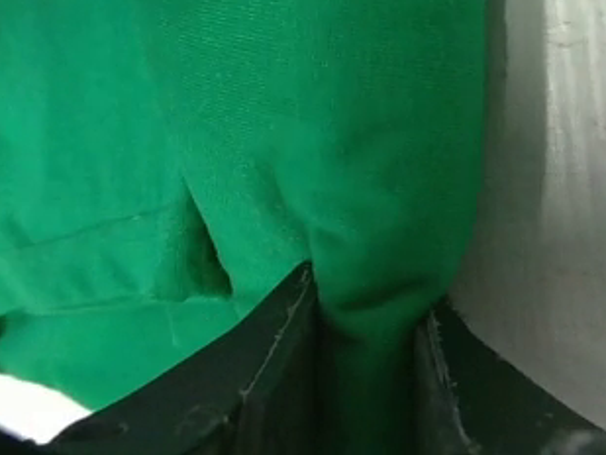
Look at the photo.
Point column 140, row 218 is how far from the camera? It's 19.8 cm away.
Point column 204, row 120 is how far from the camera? It's 14.3 cm away.
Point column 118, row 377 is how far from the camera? It's 22.1 cm away.
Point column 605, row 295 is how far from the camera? It's 12.4 cm away.
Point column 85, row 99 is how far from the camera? It's 20.8 cm away.
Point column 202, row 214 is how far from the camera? It's 15.8 cm away.
